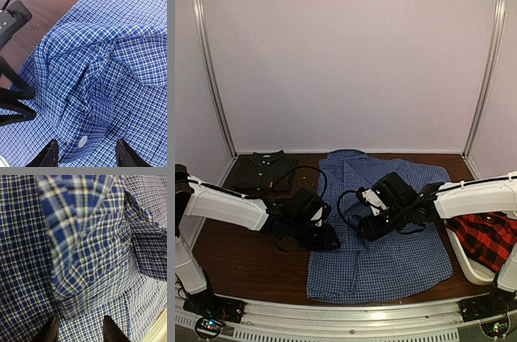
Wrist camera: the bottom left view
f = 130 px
Lining my fingers up with the checked cloth seen at 2,256 takes a sideways move of 56 mm to the left.
To aim directly at the checked cloth seen at 2,256, the end effector must shift, in its own camera frame, up.
The along-axis distance from the fingertips to the checked cloth seen at 2,256 works out to 6 mm.
